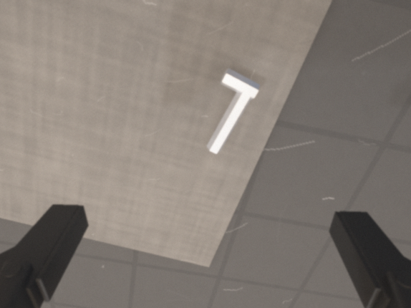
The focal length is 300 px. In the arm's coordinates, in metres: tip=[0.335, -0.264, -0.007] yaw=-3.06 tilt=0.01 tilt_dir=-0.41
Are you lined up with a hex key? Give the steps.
Hex key: pixel (234, 108)
Going straight down, the gripper lands at: (210, 150)
Offset right in the image ≈ 0.010 m
Offset up in the image ≈ 0.024 m
Image right, in the arm's axes = (cos(yaw), sin(yaw)) = (cos(-3.06), sin(-3.06)) = (-0.997, -0.082)
Image up, in the arm's axes = (-sin(yaw), cos(yaw)) = (0.082, -0.997)
Move = offset right × image right + offset up × image up = 0.010 × (-0.997, -0.082) + 0.024 × (0.082, -0.997) = (-0.008, -0.025) m
Goal = tip + move = (0.335, -0.264) + (-0.008, -0.025) = (0.327, -0.289) m
Distance to move = √((-0.008)² + (-0.025)²) = 0.026 m
Lined up (within 0.02 m)? 0.026 ≥ 0.02, so no
